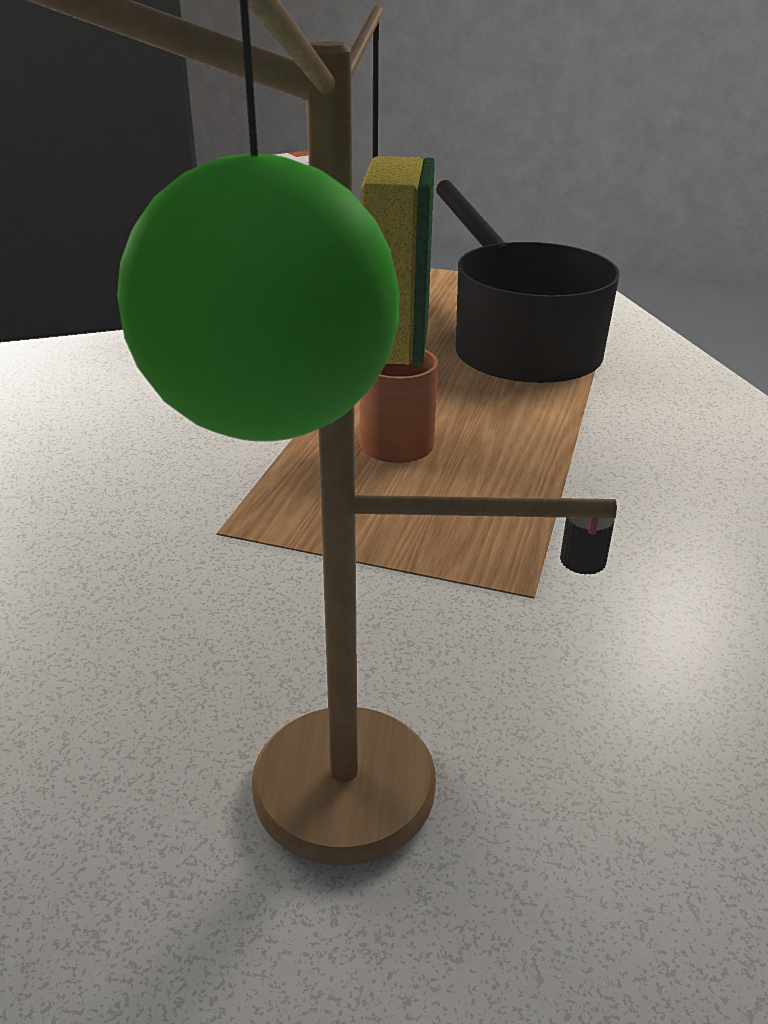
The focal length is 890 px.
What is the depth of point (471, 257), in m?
0.988
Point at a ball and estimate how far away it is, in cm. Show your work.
Position in the image: (258, 297)
Edge pixels: (165, 188), (351, 407)
Span in pixels = sqrt((351 - 165)**2 + (407 - 188)**2) = 287 px
Actual span ~ 6.3 cm
Distance from the camera = focal length * actual span / span in pixels = 890 * 6.3 / 287 = 19.5 cm
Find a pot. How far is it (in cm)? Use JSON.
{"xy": [529, 321], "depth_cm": 89.3}
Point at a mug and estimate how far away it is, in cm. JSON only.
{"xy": [400, 412], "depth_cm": 76.8}
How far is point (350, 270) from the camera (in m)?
0.191
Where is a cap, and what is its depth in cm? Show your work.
Position in the image: (586, 545)
Edge pixels: (563, 540), (608, 547)
Span in pixels = sqrt((608 - 563)**2 + (547 - 540)**2) = 46 px
Actual span ~ 2.0 cm
Distance from the camera = focal length * actual span / span in pixels = 890 * 2.0 / 46 = 38.7 cm
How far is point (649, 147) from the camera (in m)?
3.122
